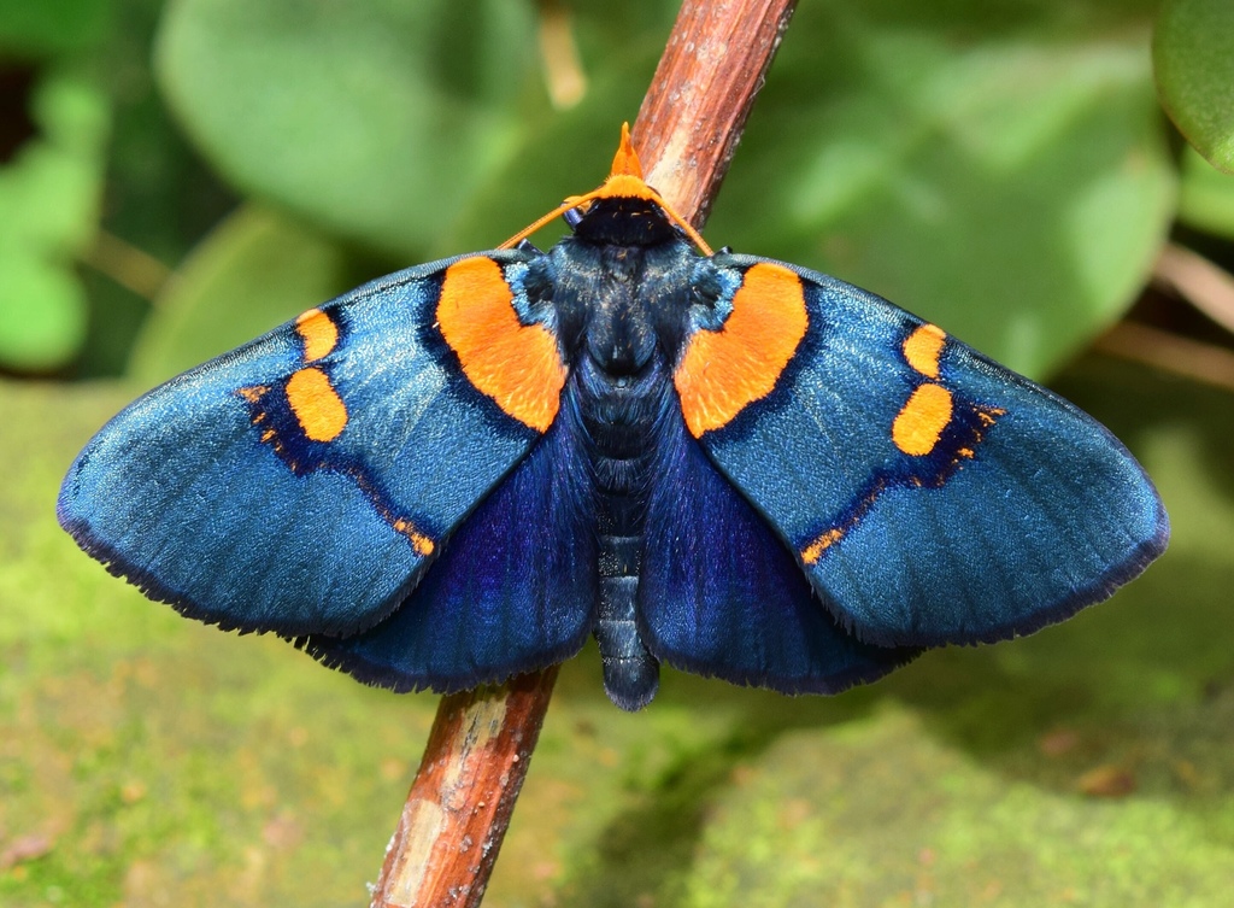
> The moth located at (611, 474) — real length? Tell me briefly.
around 5 cm
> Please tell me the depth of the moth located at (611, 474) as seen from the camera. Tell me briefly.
Roughly 10 cm.
